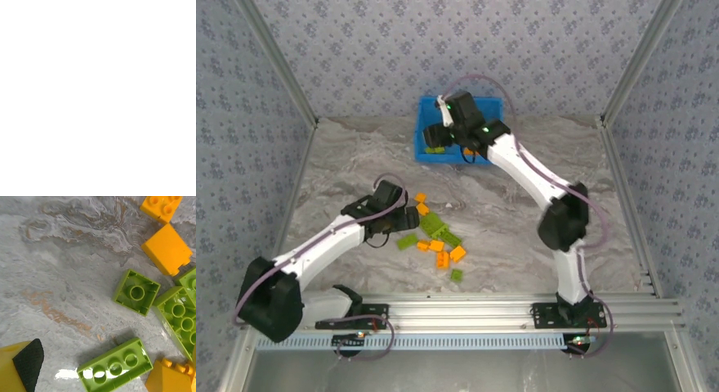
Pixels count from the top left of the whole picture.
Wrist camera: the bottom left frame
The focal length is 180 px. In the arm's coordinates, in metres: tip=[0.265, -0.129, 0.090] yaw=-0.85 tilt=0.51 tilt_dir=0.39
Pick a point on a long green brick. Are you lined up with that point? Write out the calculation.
Long green brick: pixel (115, 365)
Spot straight below the gripper: (101, 324)
Error right in the picture ≈ 0.013 m
Error up in the picture ≈ -0.038 m
Picture right, in the arm's axes = (cos(yaw), sin(yaw)) = (cos(-0.85), sin(-0.85)) = (0.660, -0.751)
Picture up, in the arm's axes = (-sin(yaw), cos(yaw)) = (0.751, 0.660)
Move = error right * picture right + error up * picture up = 0.013 * (0.660, -0.751) + (-0.038) * (0.751, 0.660) = (-0.020, -0.035) m
Target = tip + move = (0.265, -0.129) + (-0.020, -0.035) = (0.245, -0.164) m
Length of the move = sqrt((-0.020)^2 + (-0.035)^2) = 0.040 m
Lined up (within 0.02 m)? 0.040 >= 0.02, so no
